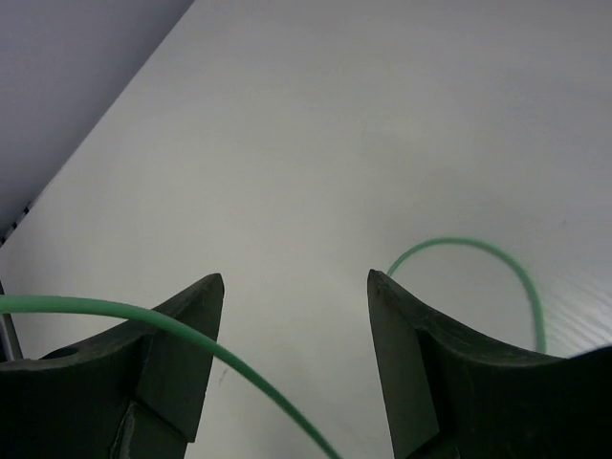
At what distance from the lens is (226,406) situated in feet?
0.942

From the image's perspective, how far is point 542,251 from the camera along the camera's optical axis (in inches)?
8.80

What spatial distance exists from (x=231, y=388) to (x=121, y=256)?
20.9 cm

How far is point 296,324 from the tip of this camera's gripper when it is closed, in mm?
144

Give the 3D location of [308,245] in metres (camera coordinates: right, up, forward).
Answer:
(0.000, -0.010, 0.304)

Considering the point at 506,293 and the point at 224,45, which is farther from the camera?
the point at 224,45

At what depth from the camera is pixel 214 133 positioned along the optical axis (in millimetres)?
409

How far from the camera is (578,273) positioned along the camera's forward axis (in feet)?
0.694

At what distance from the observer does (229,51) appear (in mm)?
452

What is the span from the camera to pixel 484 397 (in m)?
0.051

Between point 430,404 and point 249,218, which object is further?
point 249,218

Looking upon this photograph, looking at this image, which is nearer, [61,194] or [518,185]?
[518,185]

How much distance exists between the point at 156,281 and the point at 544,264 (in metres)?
0.327

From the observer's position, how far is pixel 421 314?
98 millimetres

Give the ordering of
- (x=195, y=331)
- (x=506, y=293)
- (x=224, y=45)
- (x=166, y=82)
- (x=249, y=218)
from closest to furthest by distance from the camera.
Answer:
(x=195, y=331)
(x=506, y=293)
(x=249, y=218)
(x=224, y=45)
(x=166, y=82)

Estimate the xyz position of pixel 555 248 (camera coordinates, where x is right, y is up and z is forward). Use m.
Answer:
(0.146, -0.009, 0.221)

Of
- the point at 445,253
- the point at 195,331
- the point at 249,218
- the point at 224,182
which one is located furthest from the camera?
the point at 224,182

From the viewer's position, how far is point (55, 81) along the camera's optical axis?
545mm

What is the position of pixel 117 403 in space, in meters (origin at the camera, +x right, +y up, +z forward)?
(-0.035, -0.031, 0.068)

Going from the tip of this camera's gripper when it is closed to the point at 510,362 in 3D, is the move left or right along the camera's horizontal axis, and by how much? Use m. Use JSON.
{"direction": "right", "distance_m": 0.038}

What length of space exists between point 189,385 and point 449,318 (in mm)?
74

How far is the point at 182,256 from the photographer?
0.367 metres

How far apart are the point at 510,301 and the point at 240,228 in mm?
223

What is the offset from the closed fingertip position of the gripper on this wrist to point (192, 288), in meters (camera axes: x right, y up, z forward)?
(-0.033, 0.001, -0.025)

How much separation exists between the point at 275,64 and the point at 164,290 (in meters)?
0.259

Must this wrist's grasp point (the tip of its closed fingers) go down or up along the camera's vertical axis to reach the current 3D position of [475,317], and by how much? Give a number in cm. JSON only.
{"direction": "down", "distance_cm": 3.3}

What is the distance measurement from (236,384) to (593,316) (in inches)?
9.37
